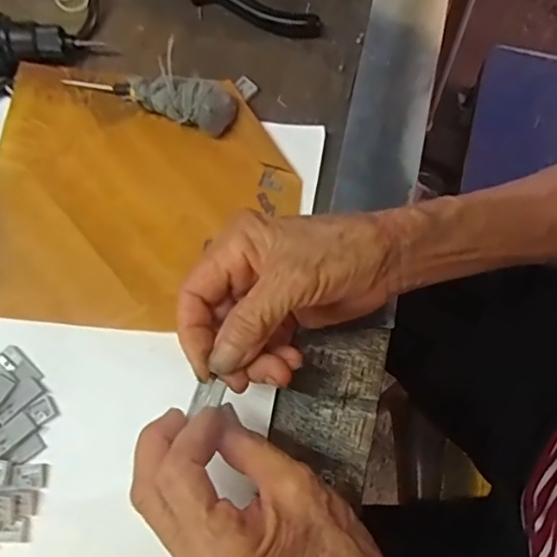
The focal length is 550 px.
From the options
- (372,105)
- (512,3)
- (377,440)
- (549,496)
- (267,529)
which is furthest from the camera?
(512,3)

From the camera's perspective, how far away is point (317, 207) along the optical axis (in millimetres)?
358

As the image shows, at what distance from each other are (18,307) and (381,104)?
0.881 feet

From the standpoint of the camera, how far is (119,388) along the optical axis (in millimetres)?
322

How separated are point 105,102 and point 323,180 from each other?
0.158 metres

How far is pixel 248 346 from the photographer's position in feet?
0.820

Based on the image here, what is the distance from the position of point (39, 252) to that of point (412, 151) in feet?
0.816

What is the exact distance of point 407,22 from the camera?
40.2 cm

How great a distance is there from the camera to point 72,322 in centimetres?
33.9

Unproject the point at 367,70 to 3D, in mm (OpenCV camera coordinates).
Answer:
(62, -140, 390)

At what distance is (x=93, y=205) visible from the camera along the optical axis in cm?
36.6

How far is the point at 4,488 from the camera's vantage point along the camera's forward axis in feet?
0.973

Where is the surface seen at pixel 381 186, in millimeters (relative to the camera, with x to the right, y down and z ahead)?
(68, -59, 365)

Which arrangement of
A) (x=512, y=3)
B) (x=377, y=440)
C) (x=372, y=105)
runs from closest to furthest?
1. (x=372, y=105)
2. (x=377, y=440)
3. (x=512, y=3)

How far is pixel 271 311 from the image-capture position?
244 mm

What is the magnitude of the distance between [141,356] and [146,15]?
0.832 ft

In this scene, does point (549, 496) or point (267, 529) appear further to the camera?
point (549, 496)

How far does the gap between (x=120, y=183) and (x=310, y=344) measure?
0.539 feet

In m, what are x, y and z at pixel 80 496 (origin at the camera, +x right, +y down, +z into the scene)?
(-0.111, 0.123, 0.302)

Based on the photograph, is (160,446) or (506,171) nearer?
(160,446)

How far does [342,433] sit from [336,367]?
0.129 ft

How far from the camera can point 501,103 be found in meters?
0.997

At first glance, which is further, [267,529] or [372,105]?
[372,105]
